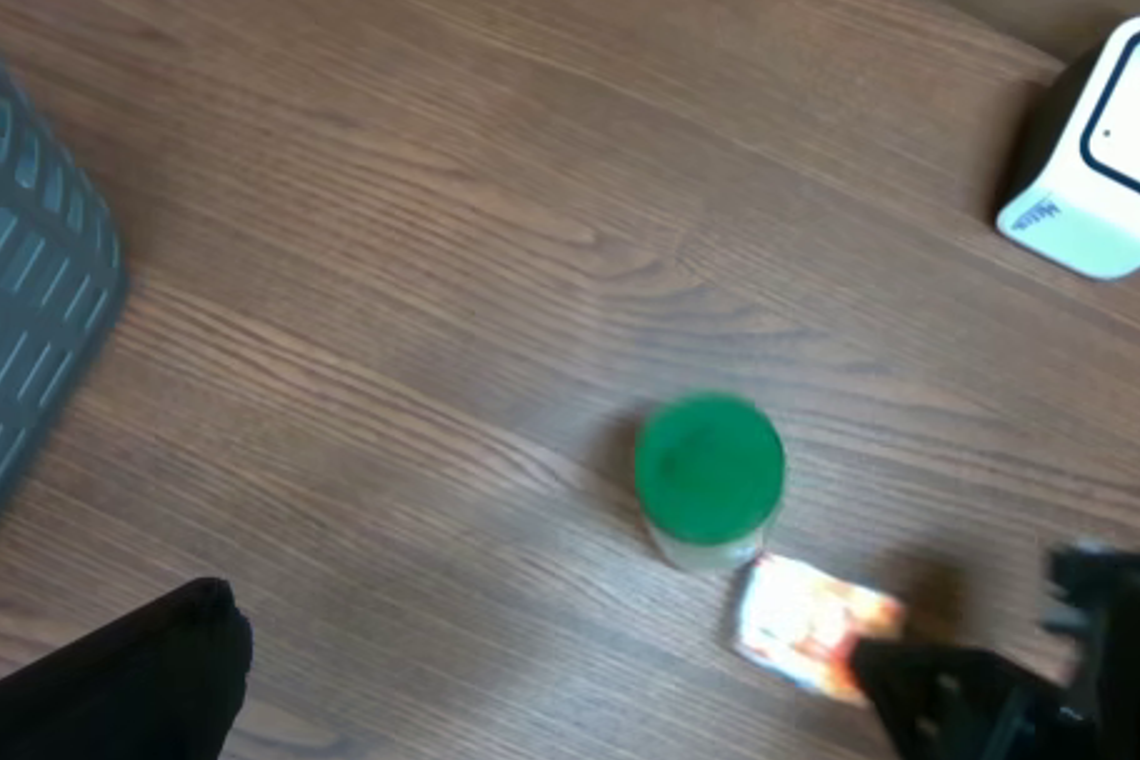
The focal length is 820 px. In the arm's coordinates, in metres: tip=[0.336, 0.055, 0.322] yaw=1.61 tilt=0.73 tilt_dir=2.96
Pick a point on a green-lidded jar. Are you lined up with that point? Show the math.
Green-lidded jar: pixel (711, 451)
Spot straight below the gripper: (506, 565)
Gap right in the image: about 0.080 m
Gap up in the image: about 0.050 m
Image right, in the arm's axes = (cos(yaw), sin(yaw)) = (cos(1.61), sin(1.61)) = (-0.039, 0.999)
Image up, in the arm's axes = (-sin(yaw), cos(yaw)) = (-0.999, -0.039)
Move = gap right * image right + gap up * image up = 0.080 * (-0.039, 0.999) + 0.050 * (-0.999, -0.039) = (-0.053, 0.078) m
Target = tip + move = (0.336, 0.055) + (-0.053, 0.078) = (0.283, 0.133) m
Length of the move = sqrt((-0.053)^2 + 0.078^2) = 0.094 m
Lined up (within 0.02 m)? 0.094 >= 0.02, so no
